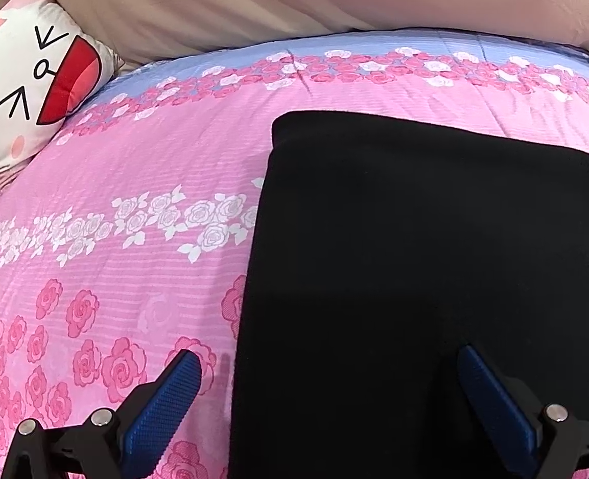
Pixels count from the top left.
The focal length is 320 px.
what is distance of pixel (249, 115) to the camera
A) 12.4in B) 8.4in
A
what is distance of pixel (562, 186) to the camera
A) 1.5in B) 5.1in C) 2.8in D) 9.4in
B
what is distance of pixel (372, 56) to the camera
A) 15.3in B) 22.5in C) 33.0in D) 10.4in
A
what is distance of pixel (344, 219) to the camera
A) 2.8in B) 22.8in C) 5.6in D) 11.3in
C
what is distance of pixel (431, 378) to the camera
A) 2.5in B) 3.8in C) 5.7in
B
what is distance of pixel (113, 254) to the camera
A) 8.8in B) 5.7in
A
